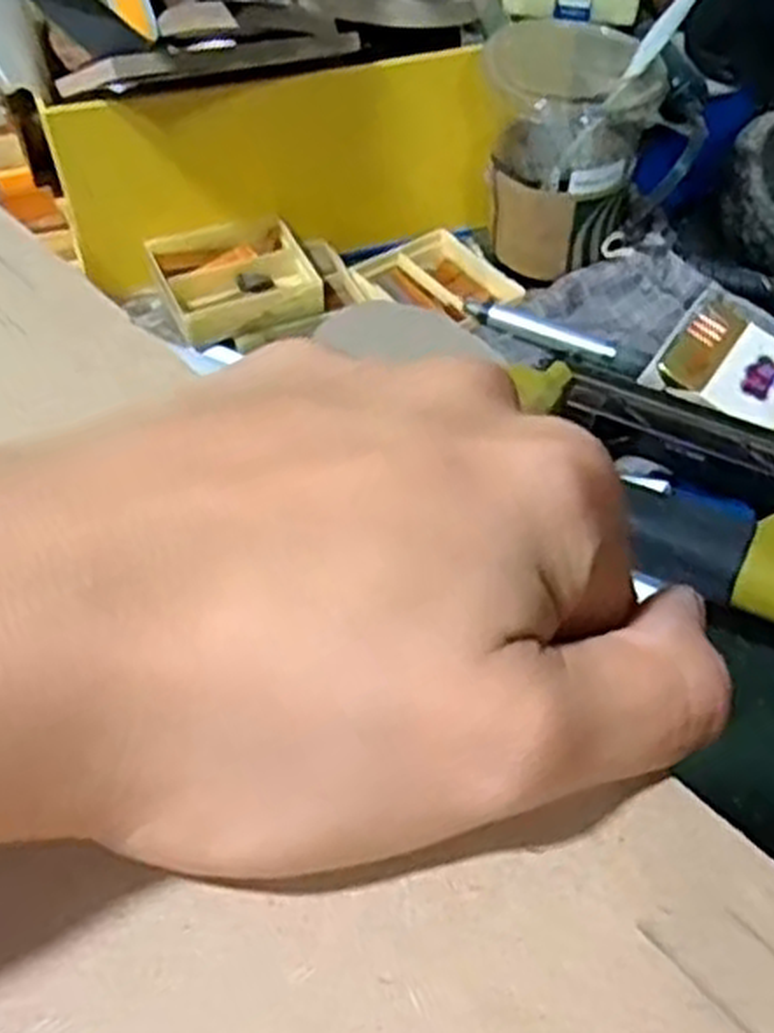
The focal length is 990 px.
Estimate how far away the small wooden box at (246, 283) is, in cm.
52.2
